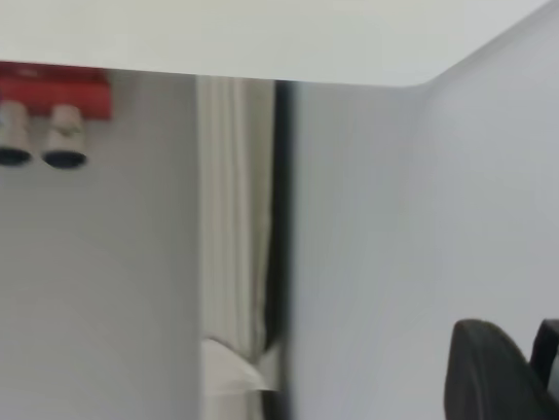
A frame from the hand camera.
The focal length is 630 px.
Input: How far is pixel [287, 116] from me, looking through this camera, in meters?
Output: 1.261 m from the camera.
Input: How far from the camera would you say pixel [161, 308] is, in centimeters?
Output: Around 164.7 cm.
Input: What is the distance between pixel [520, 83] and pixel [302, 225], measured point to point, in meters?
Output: I'd say 0.657 m.
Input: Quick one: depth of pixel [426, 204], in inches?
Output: It's 27.0 in away.
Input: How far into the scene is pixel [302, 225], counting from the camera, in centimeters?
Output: That's 115.6 cm.
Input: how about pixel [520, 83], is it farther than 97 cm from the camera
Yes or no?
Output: no
